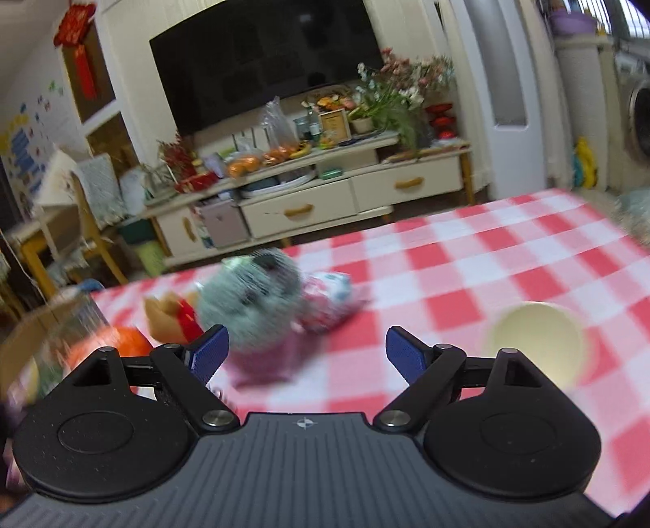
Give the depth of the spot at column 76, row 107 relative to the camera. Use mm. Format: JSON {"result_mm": 1360}
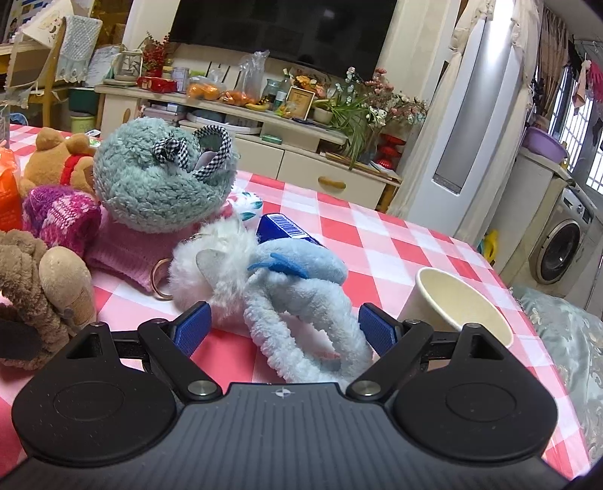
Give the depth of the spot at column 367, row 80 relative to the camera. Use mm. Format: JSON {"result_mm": 1222}
